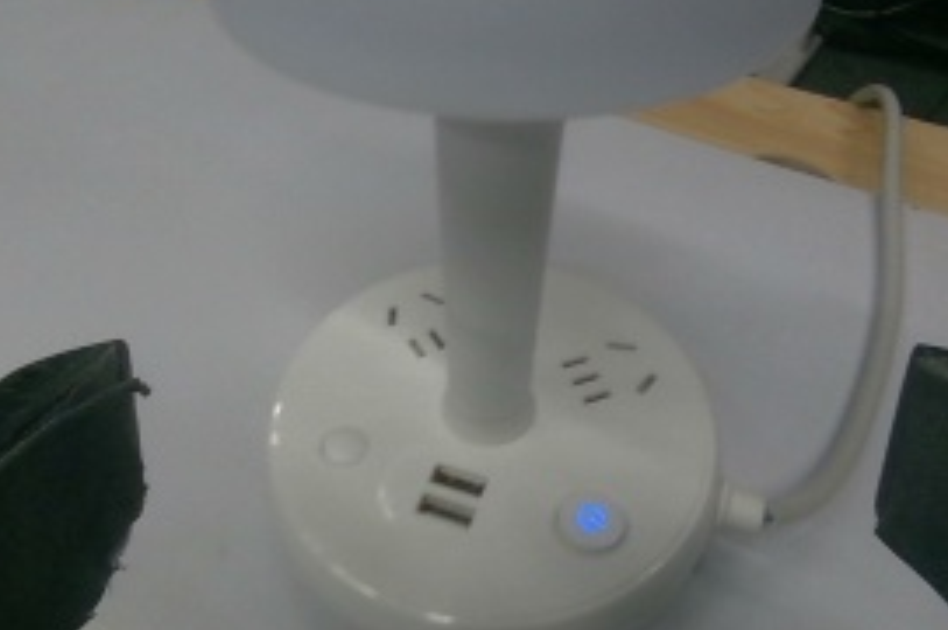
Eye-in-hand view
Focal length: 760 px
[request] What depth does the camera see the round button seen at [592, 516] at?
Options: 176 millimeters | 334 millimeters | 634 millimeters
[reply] 176 millimeters
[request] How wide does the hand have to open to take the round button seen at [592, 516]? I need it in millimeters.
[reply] 16 millimeters
